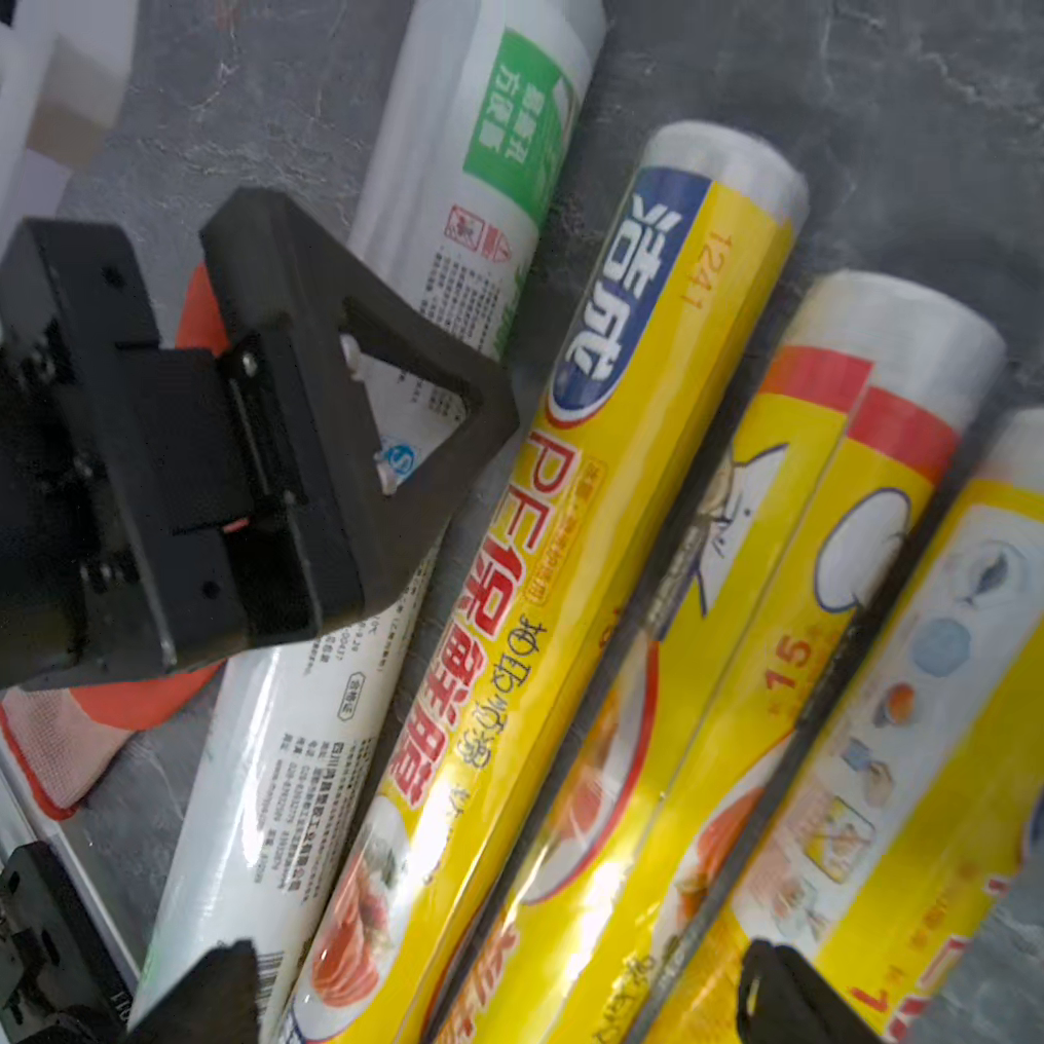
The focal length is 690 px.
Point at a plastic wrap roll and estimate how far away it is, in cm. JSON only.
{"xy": [696, 250], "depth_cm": 14.2}
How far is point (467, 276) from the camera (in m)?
0.167
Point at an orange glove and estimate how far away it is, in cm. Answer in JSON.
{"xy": [66, 730], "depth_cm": 29.5}
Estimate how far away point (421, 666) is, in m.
0.212
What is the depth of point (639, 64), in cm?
18.3
